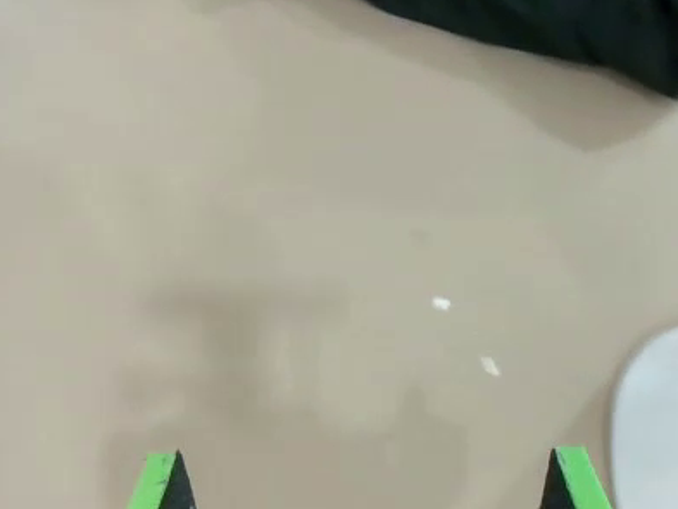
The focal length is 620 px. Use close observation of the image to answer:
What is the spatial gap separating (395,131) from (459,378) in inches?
4.61

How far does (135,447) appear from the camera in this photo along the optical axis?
25.0 cm

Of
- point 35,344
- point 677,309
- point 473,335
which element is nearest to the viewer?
point 35,344

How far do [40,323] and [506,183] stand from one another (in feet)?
0.729

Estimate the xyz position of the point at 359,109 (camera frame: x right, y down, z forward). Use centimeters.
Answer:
(0.9, -6.7, 28.7)

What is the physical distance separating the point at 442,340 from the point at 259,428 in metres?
0.090

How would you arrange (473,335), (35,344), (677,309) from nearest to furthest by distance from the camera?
(35,344)
(473,335)
(677,309)

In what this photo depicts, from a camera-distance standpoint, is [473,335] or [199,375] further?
[473,335]

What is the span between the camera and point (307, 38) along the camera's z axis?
289mm

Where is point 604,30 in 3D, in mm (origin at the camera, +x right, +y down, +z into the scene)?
(125, -112, 274)

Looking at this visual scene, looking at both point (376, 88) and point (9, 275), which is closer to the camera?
point (9, 275)

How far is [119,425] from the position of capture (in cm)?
25.0

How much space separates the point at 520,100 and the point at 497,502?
7.78 inches

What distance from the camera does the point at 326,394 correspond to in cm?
26.6

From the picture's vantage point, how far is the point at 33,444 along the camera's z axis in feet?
0.796

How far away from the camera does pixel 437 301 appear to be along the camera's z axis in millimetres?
279

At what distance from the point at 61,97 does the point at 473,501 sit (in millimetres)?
265

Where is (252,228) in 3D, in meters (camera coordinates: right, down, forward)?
(-0.037, -0.011, 0.271)

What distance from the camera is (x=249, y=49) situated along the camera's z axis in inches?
11.16

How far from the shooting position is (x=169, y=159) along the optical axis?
0.886 feet

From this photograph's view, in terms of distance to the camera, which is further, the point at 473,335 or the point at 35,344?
the point at 473,335

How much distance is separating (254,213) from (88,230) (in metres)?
0.073

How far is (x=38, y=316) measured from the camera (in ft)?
0.824
